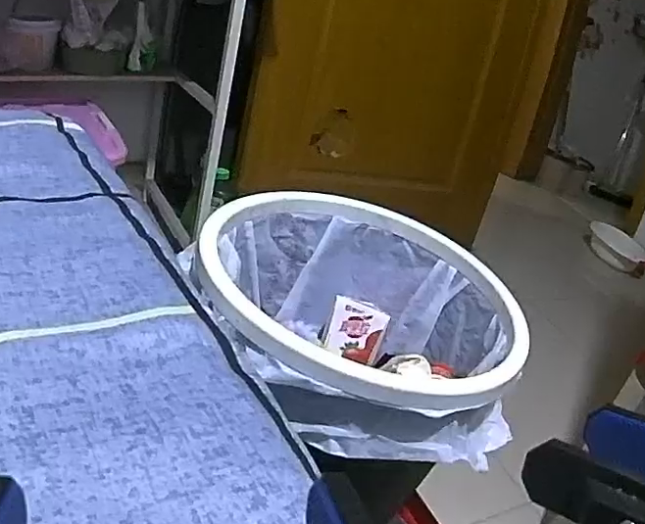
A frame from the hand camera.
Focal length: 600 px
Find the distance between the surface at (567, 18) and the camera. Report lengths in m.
It's 2.66 m away.
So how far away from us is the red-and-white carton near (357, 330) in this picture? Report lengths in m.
Roughly 0.50 m from the viewpoint.
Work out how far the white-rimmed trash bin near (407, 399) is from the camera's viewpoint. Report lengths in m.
0.32 m.
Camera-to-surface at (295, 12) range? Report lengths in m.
1.22 m.
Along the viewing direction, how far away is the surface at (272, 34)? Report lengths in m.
The surface at (272, 34) sits about 1.22 m away.
